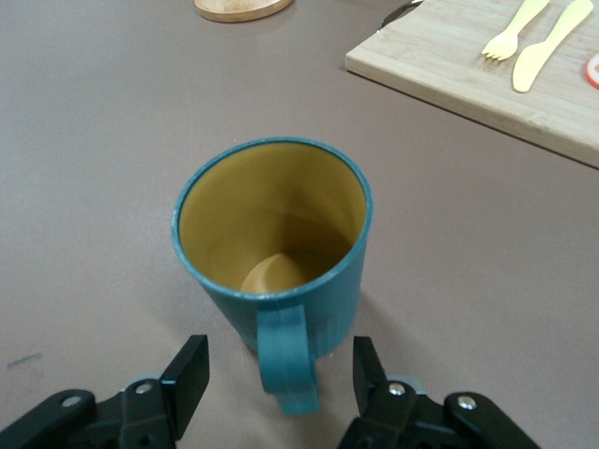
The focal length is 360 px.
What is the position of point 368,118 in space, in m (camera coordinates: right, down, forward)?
(0.059, -0.099, 0.326)

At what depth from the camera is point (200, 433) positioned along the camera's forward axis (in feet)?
0.616

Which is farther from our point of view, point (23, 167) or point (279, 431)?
point (23, 167)

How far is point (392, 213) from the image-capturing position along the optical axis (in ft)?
0.855

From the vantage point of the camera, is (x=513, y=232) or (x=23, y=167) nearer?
(x=513, y=232)

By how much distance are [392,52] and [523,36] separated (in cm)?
12.6

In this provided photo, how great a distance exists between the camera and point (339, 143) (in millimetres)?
310

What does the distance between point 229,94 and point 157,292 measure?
222mm

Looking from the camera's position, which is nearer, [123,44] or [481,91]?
[481,91]

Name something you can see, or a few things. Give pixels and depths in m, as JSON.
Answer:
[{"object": "handle", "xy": [280, 366], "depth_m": 0.123}]

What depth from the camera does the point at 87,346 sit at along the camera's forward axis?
221mm

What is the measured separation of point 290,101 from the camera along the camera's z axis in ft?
1.155

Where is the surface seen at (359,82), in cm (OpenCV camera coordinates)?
(5.7, -14.5, 36.0)

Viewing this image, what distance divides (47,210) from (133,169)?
0.074 metres

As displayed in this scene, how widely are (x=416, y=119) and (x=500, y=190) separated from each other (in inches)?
3.88

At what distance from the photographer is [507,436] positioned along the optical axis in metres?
0.091

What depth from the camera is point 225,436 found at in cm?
18.6

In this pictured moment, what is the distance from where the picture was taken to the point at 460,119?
315mm
